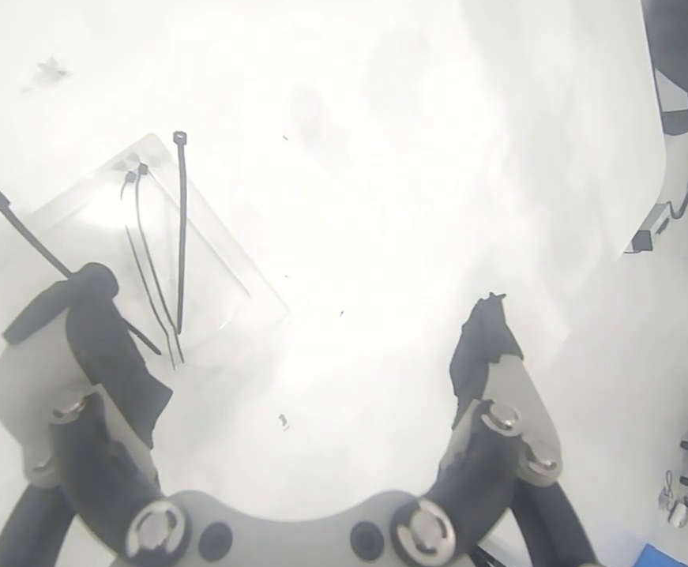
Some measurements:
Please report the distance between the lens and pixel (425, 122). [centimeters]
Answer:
25.5 cm
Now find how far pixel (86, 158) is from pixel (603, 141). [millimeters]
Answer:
447 mm
